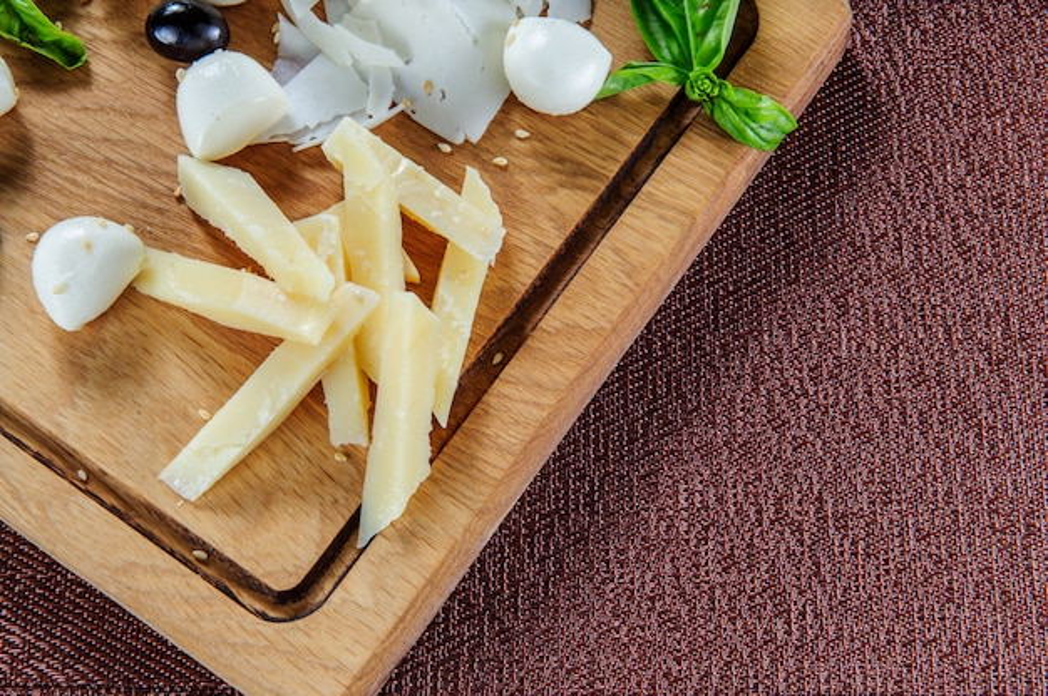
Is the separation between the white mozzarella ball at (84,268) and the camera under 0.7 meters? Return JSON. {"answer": true}
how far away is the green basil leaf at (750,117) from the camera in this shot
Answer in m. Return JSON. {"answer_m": 0.481}
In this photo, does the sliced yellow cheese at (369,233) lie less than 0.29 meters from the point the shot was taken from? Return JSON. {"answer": false}
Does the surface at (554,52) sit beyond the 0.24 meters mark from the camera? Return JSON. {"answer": true}
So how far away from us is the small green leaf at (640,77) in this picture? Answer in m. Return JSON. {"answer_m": 0.482}
